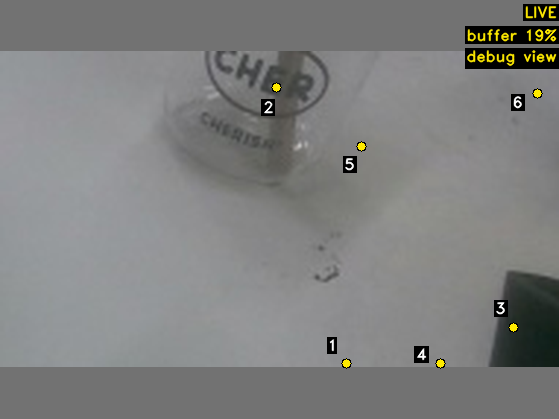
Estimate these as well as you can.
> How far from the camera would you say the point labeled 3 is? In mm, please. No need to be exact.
94
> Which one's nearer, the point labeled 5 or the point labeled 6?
point labeled 5
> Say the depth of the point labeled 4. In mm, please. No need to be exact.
226
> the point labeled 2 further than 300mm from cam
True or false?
false
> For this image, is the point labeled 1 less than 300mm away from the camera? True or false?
true
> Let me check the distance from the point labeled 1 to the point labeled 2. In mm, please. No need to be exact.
97
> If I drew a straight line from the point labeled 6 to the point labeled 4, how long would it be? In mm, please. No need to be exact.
256
